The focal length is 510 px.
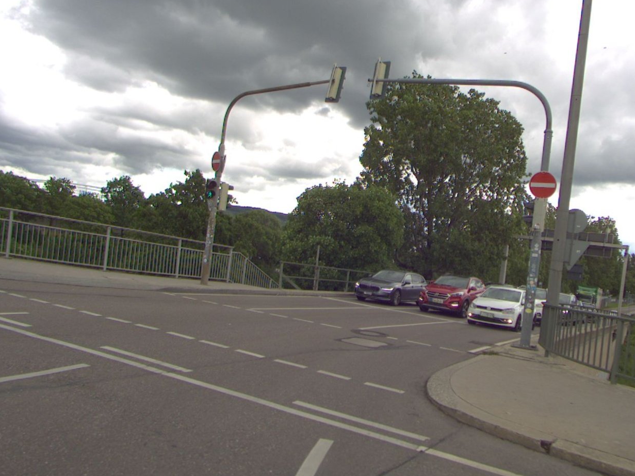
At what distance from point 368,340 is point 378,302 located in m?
11.9

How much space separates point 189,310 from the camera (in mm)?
11318

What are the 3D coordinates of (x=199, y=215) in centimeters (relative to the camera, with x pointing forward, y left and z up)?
(2332, 515, 94)

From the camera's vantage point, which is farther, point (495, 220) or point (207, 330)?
point (495, 220)

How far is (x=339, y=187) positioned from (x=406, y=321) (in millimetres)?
18690

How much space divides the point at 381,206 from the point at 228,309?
2044cm

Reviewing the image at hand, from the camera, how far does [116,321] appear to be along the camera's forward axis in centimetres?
885

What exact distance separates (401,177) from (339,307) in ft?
95.7

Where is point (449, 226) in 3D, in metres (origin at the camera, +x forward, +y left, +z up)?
(46.61, -12.33, 1.04)

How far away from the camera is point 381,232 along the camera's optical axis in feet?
103

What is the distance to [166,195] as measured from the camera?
24.3 metres

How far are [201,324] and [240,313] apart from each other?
8.22 ft

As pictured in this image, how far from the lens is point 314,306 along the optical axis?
639 inches

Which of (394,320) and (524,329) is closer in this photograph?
(394,320)

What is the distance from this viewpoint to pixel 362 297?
20818mm

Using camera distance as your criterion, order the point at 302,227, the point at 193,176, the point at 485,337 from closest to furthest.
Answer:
the point at 485,337, the point at 193,176, the point at 302,227

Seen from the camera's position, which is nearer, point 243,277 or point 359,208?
point 243,277

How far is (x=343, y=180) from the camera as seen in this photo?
33.5 metres

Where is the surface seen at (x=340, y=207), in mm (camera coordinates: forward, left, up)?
(31730, -1486, 1821)

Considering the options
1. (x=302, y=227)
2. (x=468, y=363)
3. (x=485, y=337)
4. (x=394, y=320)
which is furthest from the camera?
(x=302, y=227)

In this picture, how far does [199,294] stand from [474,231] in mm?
36521

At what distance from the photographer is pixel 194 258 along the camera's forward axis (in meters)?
22.2

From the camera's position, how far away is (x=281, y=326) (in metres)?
10.5
